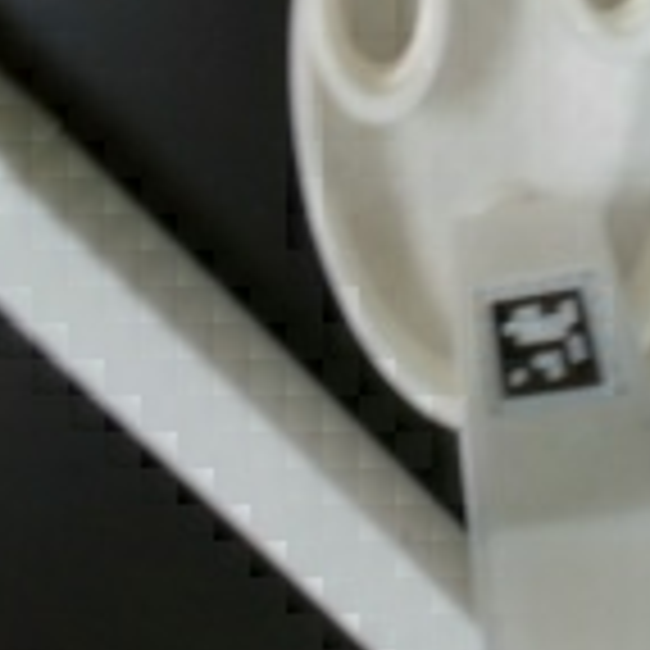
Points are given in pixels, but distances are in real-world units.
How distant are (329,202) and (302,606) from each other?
0.290 ft

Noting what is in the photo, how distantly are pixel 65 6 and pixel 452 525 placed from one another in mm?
138

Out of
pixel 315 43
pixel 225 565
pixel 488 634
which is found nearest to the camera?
pixel 488 634

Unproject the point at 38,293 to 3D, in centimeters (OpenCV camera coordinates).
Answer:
(-7.0, -0.4, 18.8)

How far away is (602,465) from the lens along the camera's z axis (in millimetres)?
121

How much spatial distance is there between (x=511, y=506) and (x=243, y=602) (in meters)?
0.13

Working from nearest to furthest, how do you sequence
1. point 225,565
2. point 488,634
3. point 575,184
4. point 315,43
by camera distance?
1. point 488,634
2. point 315,43
3. point 575,184
4. point 225,565

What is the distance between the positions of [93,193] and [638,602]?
15.0 cm

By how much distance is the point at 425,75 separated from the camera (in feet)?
0.55

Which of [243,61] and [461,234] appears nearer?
[461,234]

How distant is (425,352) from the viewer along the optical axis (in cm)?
19.1

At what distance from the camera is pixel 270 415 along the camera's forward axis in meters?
0.19

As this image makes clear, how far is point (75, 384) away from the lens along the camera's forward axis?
0.743ft

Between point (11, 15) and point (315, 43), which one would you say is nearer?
point (315, 43)

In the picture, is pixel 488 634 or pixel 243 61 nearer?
pixel 488 634

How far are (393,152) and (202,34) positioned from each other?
0.183 ft

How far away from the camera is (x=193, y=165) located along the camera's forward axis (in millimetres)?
209

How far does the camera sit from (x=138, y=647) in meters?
0.24

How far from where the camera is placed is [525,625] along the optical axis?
4.78 inches

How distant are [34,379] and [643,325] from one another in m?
0.18

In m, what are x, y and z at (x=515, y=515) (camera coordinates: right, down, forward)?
(0.033, 0.018, 0.120)

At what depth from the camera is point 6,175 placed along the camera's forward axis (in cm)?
18.4

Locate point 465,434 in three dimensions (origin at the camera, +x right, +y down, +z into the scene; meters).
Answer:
(0.027, 0.012, 0.138)
